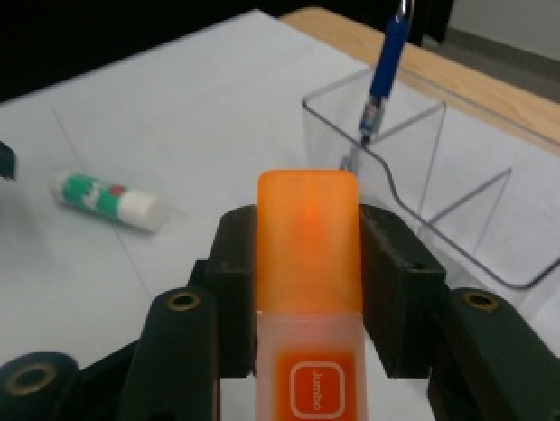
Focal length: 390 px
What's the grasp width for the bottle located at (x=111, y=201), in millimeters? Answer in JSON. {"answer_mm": 24}
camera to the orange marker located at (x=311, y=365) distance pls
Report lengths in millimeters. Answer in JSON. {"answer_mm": 74}
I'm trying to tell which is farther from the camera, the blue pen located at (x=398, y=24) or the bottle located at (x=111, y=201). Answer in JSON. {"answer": "bottle"}
